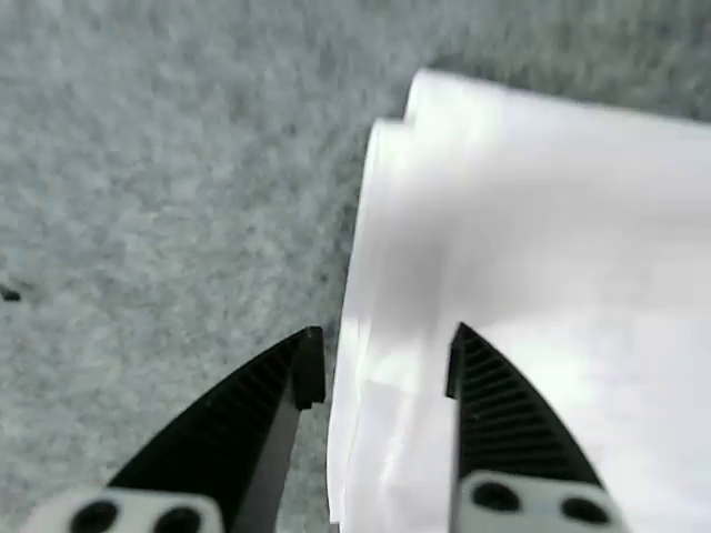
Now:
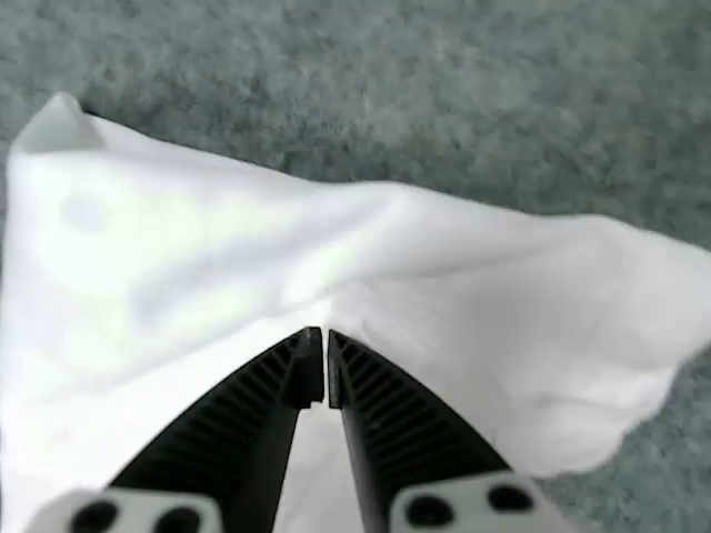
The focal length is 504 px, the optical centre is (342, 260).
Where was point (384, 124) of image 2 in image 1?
out of view
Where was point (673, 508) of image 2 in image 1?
out of view
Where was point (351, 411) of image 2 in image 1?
on the gripper
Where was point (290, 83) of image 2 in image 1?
out of view
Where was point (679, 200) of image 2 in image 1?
out of view
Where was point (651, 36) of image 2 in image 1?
out of view
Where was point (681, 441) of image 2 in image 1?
out of view
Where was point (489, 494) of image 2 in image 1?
on the gripper
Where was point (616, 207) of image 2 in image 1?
out of view
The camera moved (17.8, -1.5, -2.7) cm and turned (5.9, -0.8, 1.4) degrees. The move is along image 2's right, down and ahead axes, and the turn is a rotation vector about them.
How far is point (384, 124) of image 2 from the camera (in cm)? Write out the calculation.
Same point in image 1: out of view, so can't triangulate
Estimated depth ≈ 13.2 cm
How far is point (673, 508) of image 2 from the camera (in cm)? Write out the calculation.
Same point in image 1: out of view, so can't triangulate
Estimated depth ≈ 19.3 cm
